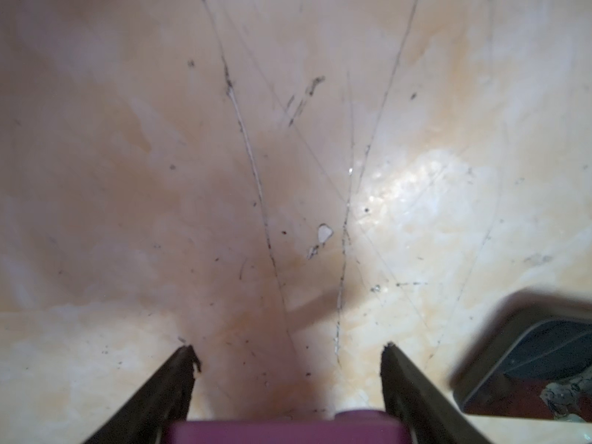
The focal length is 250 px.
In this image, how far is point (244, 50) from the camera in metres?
0.070

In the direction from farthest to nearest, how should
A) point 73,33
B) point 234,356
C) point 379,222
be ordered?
point 234,356, point 379,222, point 73,33

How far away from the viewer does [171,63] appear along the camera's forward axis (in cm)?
7.0

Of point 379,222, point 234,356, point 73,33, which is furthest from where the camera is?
point 234,356

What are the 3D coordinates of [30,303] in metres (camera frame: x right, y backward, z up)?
(-0.111, -0.101, -0.032)

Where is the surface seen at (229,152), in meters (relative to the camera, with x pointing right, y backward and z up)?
(-0.022, -0.081, 0.021)

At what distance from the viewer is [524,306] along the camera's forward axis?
12.2 centimetres

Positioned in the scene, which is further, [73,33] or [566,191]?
[566,191]

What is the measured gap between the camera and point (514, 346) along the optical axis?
0.381ft

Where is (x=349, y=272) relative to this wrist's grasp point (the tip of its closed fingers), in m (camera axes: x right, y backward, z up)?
(0.026, -0.011, 0.030)

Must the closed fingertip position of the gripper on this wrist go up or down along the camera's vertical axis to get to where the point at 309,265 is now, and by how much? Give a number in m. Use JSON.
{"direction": "up", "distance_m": 0.033}

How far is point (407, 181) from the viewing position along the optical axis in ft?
0.296

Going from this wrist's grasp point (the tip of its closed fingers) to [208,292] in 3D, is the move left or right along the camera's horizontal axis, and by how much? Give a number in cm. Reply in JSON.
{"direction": "left", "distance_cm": 3.3}

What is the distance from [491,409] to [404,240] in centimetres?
11.4

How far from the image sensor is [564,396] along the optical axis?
0.463 ft

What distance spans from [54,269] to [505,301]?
0.194 metres

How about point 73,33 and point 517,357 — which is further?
point 517,357

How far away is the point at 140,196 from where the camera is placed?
3.36 inches

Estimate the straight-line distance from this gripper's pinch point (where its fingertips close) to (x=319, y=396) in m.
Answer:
0.065

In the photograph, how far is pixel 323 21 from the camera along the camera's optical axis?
6.8cm

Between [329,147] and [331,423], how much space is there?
0.241 ft

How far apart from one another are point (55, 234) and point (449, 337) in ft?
0.580

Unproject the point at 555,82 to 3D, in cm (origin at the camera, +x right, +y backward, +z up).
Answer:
(8.0, -8.0, 4.1)

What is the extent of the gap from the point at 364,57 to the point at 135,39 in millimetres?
64

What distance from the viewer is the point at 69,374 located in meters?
0.121

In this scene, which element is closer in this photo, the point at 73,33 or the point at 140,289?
the point at 73,33
